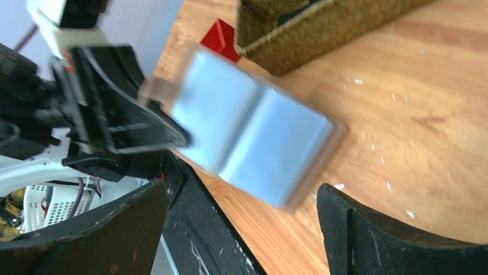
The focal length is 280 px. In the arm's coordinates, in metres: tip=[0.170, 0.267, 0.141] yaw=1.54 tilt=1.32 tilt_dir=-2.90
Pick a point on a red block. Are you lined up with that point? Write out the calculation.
Red block: at (212, 40)
Where the gripper would land if lowered vertically: (354, 207)
Offset right in the image ≈ -0.185 m
Offset up in the image ≈ 0.272 m
Image right, in the arm's axes = (cos(yaw), sin(yaw)) = (cos(1.54), sin(1.54)) = (0.031, 1.000)
Image up, in the arm's axes = (-sin(yaw), cos(yaw)) = (-1.000, 0.031)
Move = offset right * image right + offset up * image up = -0.185 * (0.031, 1.000) + 0.272 * (-1.000, 0.031) = (-0.278, -0.177) m
New position = tip + move = (0.170, 0.267) + (-0.278, -0.177) = (-0.108, 0.090) m
Distance to move = sqrt((-0.278)^2 + (-0.177)^2) = 0.330 m
Lined up (within 0.02 m)? 0.330 >= 0.02, so no
